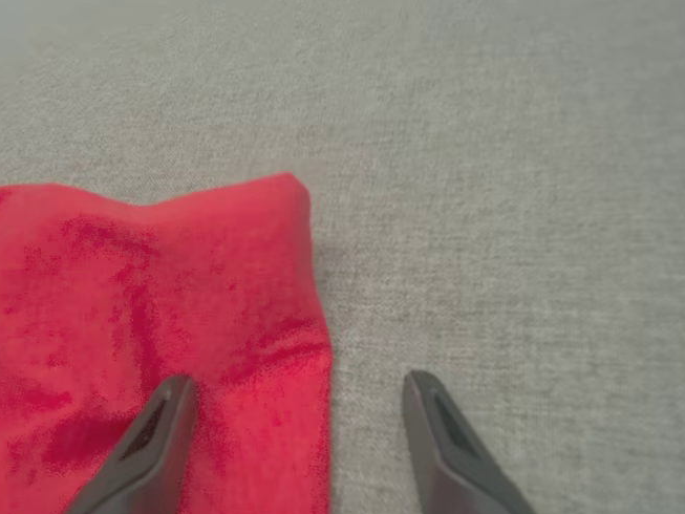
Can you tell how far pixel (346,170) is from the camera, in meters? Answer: about 0.143 m
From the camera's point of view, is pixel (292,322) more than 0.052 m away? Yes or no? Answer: yes
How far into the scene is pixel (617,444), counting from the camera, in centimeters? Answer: about 8.1 cm
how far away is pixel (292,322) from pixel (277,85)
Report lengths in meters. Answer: about 0.117 m
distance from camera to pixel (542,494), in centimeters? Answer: about 7.8 cm
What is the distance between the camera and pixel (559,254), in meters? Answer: about 0.107 m
